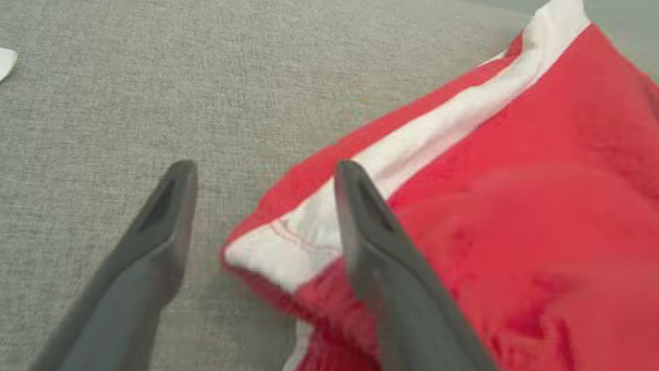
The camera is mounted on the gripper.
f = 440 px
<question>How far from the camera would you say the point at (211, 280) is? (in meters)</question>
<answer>0.134 m.</answer>
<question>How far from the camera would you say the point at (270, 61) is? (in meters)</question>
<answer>0.207 m.</answer>
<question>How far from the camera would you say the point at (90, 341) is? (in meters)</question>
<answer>0.059 m.</answer>
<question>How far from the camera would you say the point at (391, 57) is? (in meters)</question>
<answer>0.245 m.</answer>
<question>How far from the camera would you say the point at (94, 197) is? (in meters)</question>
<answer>0.135 m.</answer>
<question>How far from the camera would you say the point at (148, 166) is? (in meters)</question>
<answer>0.148 m.</answer>
